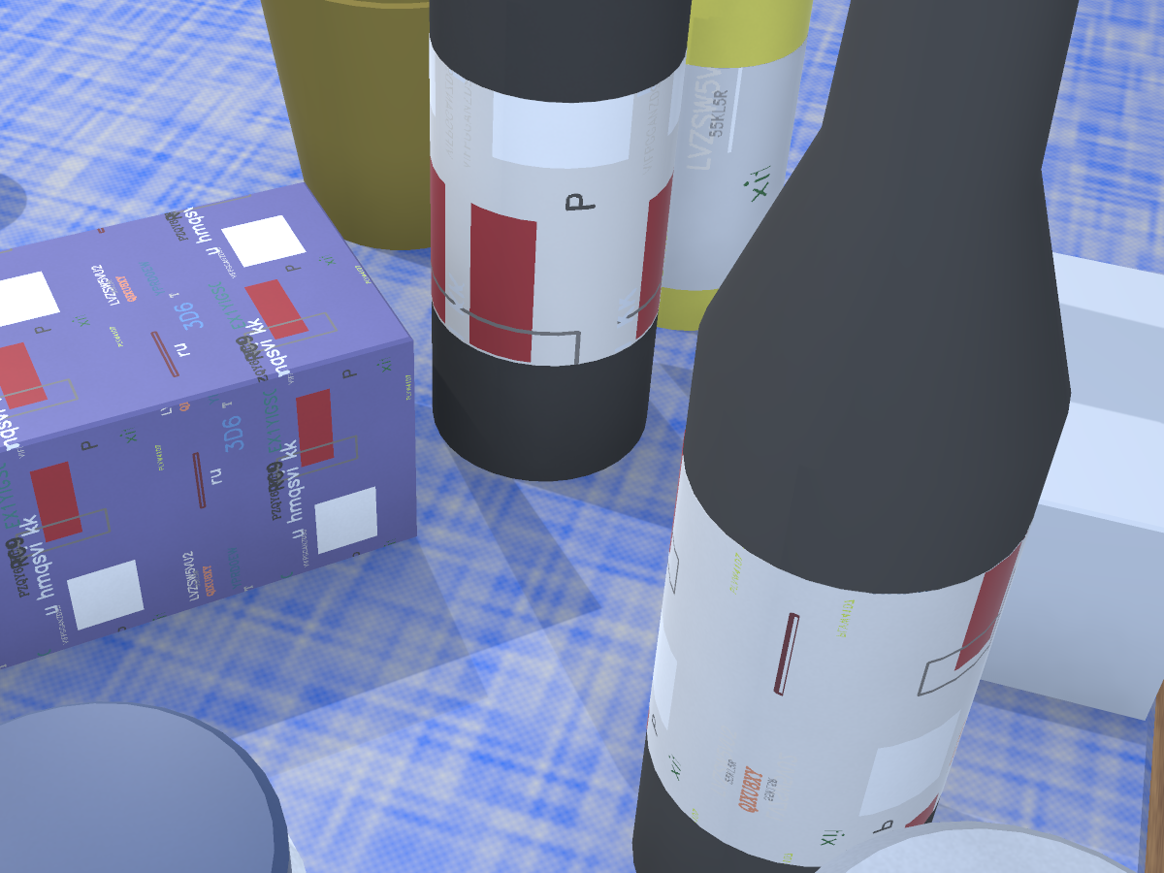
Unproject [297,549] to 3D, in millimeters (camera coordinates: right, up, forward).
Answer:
(-70, -28, 404)

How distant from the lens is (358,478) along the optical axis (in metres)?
0.399

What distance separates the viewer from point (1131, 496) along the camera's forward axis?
36.0 centimetres

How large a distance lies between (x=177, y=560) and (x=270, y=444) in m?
0.037

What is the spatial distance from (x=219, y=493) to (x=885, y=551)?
18.2 centimetres

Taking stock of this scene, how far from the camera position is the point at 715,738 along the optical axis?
0.973 ft

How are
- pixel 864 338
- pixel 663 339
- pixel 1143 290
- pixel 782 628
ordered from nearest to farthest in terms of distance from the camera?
pixel 864 338, pixel 782 628, pixel 1143 290, pixel 663 339

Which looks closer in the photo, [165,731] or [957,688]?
[165,731]

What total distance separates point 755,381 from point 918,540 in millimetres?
35

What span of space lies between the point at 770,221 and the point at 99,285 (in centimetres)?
19.7

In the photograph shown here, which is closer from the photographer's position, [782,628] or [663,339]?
[782,628]

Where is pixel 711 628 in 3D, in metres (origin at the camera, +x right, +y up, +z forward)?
(0.022, -0.033, 0.282)

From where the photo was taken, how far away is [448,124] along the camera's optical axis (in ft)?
1.254

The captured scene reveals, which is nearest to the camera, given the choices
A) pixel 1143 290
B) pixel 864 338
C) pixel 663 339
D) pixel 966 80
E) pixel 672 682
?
pixel 966 80

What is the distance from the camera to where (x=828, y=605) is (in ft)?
0.862

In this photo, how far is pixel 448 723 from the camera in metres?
0.380

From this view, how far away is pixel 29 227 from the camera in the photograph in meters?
0.513

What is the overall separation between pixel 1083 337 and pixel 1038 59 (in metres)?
0.197

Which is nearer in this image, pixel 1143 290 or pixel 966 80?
pixel 966 80

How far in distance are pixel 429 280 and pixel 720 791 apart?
24.0cm

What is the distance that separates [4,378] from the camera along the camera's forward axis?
1.183 feet

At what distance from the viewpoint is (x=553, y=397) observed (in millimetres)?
421

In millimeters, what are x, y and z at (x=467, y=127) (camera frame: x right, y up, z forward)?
(-26, 70, 377)
